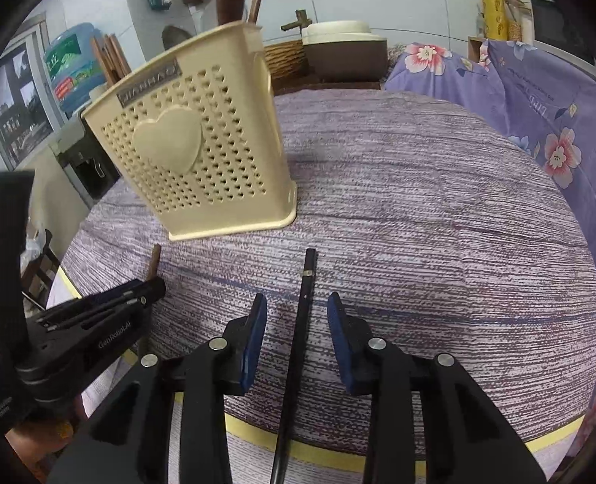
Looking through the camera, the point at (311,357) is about 12.1 cm away.
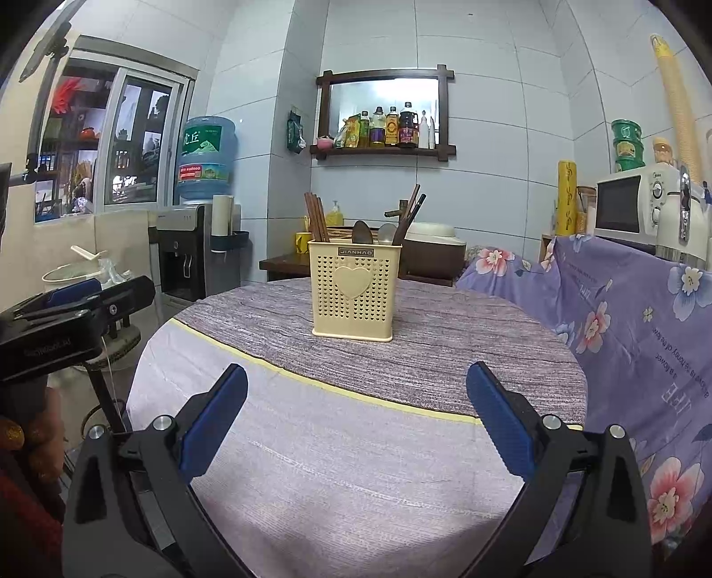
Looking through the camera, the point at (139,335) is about 62.8 cm away.
